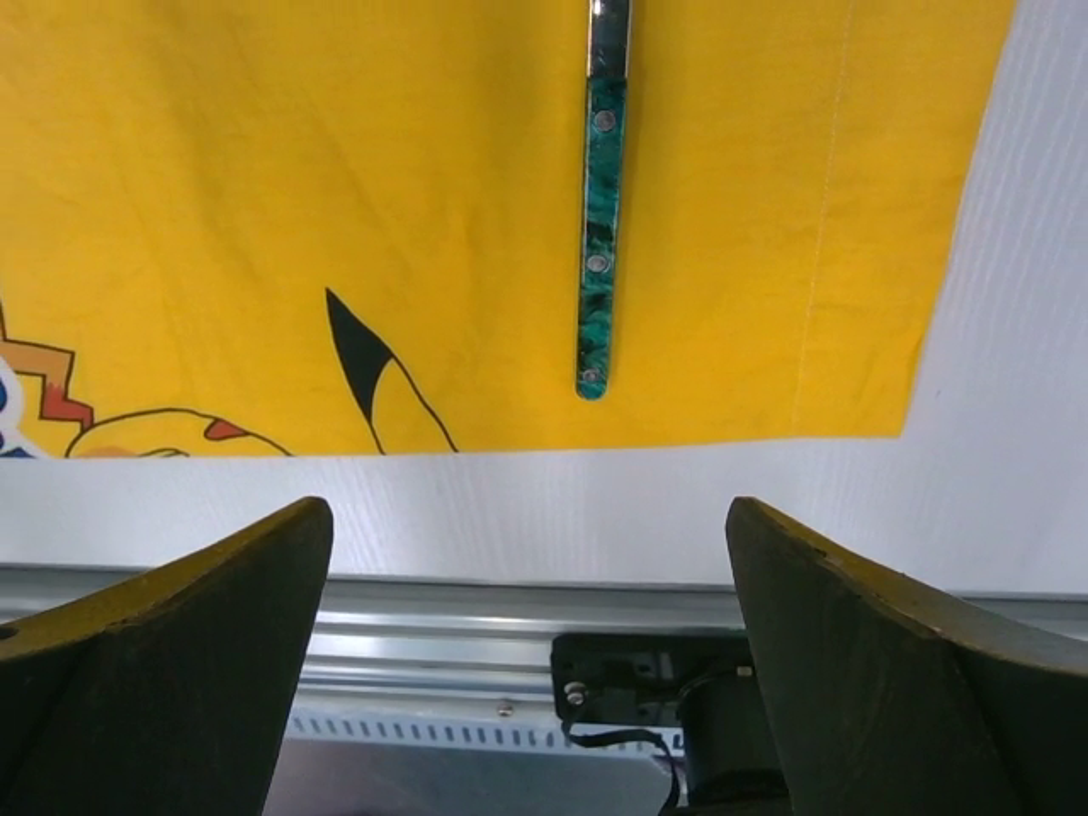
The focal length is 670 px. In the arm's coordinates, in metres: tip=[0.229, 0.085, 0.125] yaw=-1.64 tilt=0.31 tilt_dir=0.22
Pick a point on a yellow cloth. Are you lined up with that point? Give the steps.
Yellow cloth: at (216, 162)
Going straight down, the gripper lands at: (559, 303)
Gap right in the image: about -0.117 m
Gap up in the image: about 0.046 m
Image right, in the arm's axes = (cos(yaw), sin(yaw)) = (cos(-1.64), sin(-1.64)) = (-0.069, -0.998)
Image up, in the arm's axes = (-sin(yaw), cos(yaw)) = (0.998, -0.069)
Move = gap right * image right + gap up * image up = -0.117 * (-0.069, -0.998) + 0.046 * (0.998, -0.069) = (0.054, 0.114) m
Goal = tip + move = (0.229, 0.085) + (0.054, 0.114) = (0.283, 0.199) m
Length of the move = sqrt(0.054^2 + 0.114^2) = 0.126 m
Lined up (within 0.02 m)? 0.126 >= 0.02, so no
